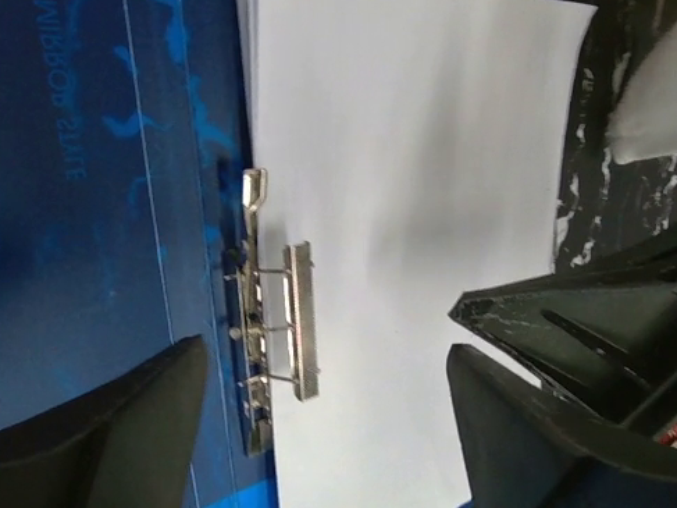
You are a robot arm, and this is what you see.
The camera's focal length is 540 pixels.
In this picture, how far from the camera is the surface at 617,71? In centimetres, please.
I'd say 36.1 cm.
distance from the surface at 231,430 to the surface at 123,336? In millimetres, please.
The distance is about 69 mm.
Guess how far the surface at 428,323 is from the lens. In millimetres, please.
That's 295 mm.
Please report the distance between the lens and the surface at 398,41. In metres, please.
Roughly 0.246 m.
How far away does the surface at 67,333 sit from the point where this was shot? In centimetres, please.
Looks like 18.8 cm.
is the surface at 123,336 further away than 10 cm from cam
Yes
